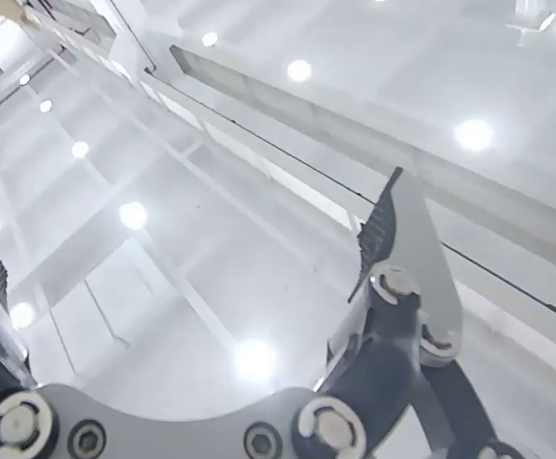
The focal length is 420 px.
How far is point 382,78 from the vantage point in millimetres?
4497

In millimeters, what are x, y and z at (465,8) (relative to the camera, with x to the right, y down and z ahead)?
(1929, -2249, 4396)

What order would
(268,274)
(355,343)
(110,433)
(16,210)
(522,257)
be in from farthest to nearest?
(16,210), (268,274), (522,257), (355,343), (110,433)

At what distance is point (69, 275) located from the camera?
5465 mm

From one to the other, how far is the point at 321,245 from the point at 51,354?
11.829ft

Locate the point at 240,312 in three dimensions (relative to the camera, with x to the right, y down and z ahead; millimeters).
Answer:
(-420, 900, 4795)

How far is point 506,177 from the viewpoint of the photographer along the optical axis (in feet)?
12.523

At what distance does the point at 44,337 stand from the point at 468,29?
19.842 ft

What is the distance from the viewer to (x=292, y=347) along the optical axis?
14.810 ft

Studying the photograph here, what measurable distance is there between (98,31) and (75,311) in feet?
17.076

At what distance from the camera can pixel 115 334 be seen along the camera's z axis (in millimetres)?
4996

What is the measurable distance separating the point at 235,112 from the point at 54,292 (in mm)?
3601

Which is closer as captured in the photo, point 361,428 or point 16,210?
point 361,428

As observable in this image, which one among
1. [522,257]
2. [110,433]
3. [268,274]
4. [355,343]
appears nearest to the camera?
[110,433]

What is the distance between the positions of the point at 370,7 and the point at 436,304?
18.091 feet

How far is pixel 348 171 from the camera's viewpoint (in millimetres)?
4765

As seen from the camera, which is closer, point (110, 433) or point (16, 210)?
point (110, 433)

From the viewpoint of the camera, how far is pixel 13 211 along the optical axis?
6.033m

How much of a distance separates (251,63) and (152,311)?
3.384 metres

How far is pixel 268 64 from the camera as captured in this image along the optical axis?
517.0 centimetres

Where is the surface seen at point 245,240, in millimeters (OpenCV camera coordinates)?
(-384, 131, 5125)

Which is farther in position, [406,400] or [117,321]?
[117,321]

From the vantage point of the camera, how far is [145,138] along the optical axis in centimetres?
627.9
